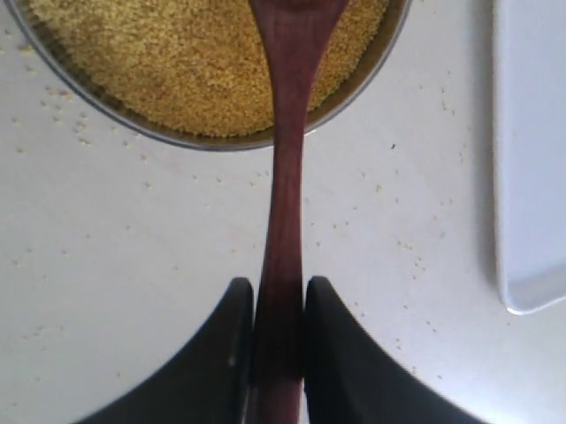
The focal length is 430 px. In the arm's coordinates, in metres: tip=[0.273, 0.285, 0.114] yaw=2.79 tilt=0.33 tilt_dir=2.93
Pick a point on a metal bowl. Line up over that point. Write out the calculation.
Metal bowl: at (42, 39)
Going straight down, the gripper lands at: (203, 185)
Error right in the image ≈ -0.057 m
Error up in the image ≈ 0.069 m
Image right, in the arm's axes = (cos(yaw), sin(yaw)) = (cos(2.79), sin(2.79)) = (-0.939, 0.344)
Image up, in the arm's axes = (-sin(yaw), cos(yaw)) = (-0.344, -0.939)
Move = error right · image right + error up · image up = -0.057 · (-0.939, 0.344) + 0.069 · (-0.344, -0.939) = (0.030, -0.084) m
Target = tip + move = (0.273, 0.285) + (0.030, -0.084) = (0.303, 0.201) m
Distance to move = √(0.030² + (-0.084)²) = 0.089 m
Already lined up (within 0.02 m)? 0.089 ≥ 0.02, so no
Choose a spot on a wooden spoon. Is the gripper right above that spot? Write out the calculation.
Wooden spoon: at (295, 26)
Going straight down, the gripper lands at: (203, 185)
Error right in the image ≈ 0.005 m
Error up in the image ≈ 0.073 m
Image right, in the arm's axes = (cos(yaw), sin(yaw)) = (cos(2.79), sin(2.79)) = (-0.939, 0.344)
Image up, in the arm's axes = (-sin(yaw), cos(yaw)) = (-0.344, -0.939)
Move = error right · image right + error up · image up = 0.005 · (-0.939, 0.344) + 0.073 · (-0.344, -0.939) = (-0.030, -0.067) m
Target = tip + move = (0.273, 0.285) + (-0.030, -0.067) = (0.243, 0.218) m
Distance to move = √((-0.030)² + (-0.067)²) = 0.073 m
Lined up (within 0.02 m)? 0.073 ≥ 0.02, so no
